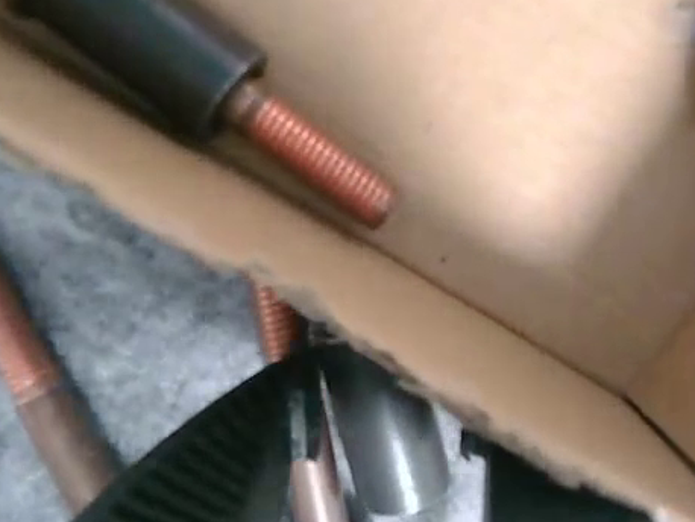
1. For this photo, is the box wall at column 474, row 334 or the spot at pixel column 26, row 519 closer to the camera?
box wall at column 474, row 334
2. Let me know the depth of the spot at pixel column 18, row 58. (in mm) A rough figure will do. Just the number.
112
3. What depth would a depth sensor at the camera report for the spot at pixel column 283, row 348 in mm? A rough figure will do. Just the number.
135
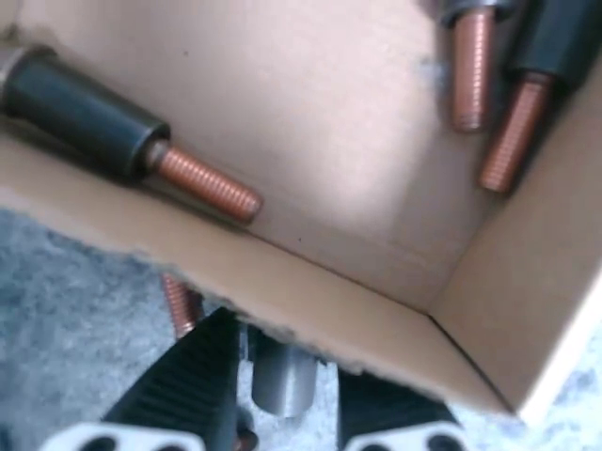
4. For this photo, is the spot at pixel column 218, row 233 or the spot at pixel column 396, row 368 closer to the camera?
spot at pixel column 396, row 368
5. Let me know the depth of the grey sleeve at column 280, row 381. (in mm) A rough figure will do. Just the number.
130
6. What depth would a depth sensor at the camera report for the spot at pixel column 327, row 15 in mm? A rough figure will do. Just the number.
128
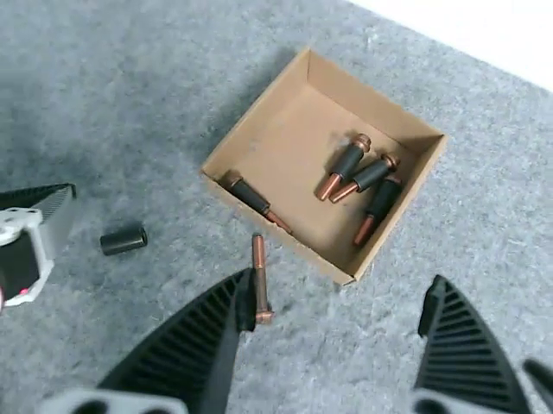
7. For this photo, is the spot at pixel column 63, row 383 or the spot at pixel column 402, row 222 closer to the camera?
spot at pixel column 63, row 383
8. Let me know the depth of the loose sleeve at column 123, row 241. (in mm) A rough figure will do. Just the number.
333
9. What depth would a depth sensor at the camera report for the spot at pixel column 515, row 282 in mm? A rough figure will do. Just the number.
365
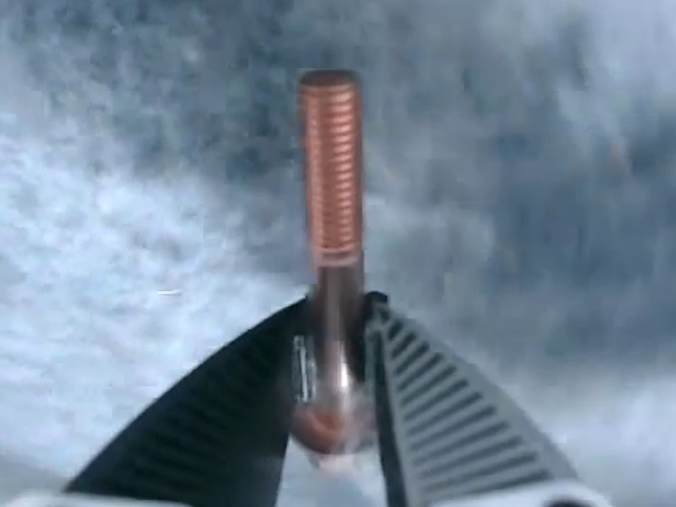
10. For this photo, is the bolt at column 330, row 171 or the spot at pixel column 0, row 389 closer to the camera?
bolt at column 330, row 171
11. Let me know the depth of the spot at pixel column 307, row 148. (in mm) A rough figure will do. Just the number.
105
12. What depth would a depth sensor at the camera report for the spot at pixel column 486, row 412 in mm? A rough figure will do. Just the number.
94
